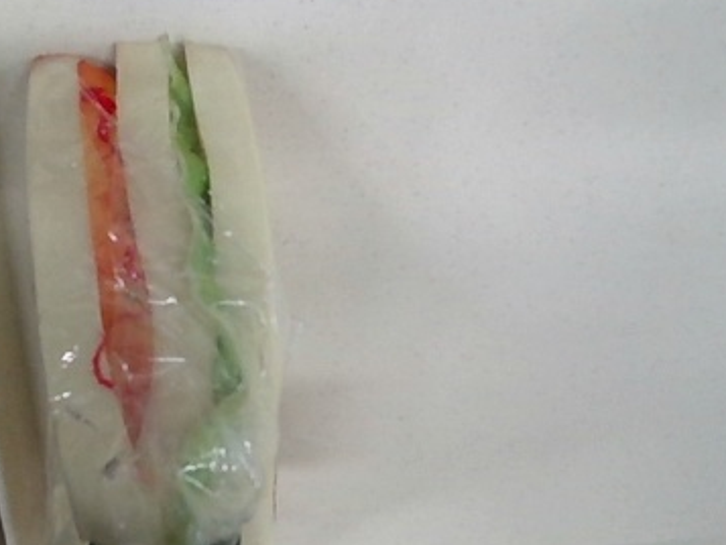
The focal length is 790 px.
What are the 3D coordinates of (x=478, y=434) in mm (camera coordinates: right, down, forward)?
(35, 50, 248)

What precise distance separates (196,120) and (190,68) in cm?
1.8

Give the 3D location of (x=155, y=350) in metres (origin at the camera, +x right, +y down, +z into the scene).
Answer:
(-0.037, 0.014, 0.135)

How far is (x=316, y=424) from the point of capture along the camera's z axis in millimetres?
235

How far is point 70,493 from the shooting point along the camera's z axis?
0.125 metres

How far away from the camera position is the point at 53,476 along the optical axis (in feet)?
0.428

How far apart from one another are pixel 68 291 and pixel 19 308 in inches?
3.02

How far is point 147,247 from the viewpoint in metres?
0.146

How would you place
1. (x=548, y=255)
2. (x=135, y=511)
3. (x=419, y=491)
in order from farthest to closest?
1. (x=419, y=491)
2. (x=548, y=255)
3. (x=135, y=511)

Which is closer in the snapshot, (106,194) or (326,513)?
(106,194)

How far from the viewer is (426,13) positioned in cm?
20.0

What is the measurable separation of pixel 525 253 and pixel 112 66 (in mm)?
123

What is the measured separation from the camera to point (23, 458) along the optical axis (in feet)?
0.723

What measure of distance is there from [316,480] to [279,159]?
10.1 centimetres

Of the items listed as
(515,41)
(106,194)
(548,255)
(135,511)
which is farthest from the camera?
(548,255)

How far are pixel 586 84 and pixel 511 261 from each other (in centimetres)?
5.1

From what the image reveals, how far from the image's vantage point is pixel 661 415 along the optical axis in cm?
25.9

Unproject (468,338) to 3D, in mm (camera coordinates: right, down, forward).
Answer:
(30, 19, 235)

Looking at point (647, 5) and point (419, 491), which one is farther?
point (419, 491)

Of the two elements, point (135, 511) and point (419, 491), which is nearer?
point (135, 511)

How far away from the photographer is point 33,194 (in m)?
0.150

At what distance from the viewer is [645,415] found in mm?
257

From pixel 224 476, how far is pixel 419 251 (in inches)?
4.31
